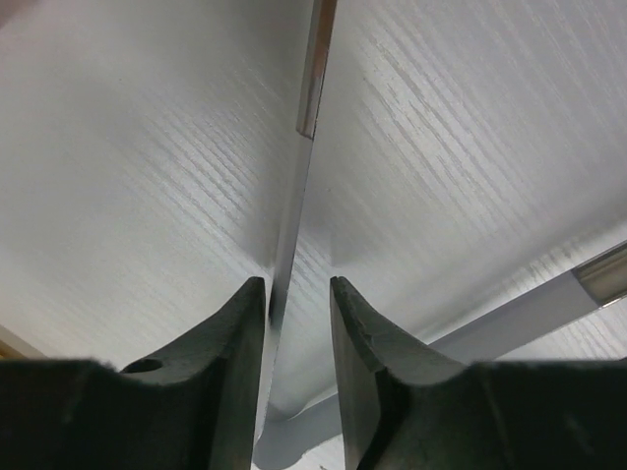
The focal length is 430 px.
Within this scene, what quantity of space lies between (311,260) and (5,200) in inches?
4.44

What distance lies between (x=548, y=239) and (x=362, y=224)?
0.222 ft

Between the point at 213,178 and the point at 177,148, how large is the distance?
1.5cm

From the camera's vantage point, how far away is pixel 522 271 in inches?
6.38

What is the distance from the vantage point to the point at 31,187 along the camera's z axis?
0.481 ft

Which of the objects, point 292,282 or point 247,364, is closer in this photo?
point 247,364

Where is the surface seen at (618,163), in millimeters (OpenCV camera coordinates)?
(101, -24, 143)

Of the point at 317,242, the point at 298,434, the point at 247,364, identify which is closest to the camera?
the point at 247,364

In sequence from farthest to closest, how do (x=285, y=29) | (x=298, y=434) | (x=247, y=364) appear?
(x=298, y=434)
(x=285, y=29)
(x=247, y=364)

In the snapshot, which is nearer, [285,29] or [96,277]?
[285,29]

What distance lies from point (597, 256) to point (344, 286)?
10.0 cm

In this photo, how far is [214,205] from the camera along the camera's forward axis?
15.0 cm

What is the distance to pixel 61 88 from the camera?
0.131 m

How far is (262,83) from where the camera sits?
5.14 inches

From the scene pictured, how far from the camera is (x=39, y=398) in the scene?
0.105 ft

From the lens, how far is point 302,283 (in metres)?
0.165

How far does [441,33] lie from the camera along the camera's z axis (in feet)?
0.409

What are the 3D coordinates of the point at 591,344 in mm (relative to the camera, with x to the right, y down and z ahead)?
(115, 46, 179)

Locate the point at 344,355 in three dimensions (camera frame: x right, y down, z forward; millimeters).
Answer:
(7, 28, 99)

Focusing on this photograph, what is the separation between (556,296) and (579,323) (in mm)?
25

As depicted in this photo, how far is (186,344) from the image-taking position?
0.284ft

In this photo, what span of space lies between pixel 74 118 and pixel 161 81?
1.29 inches
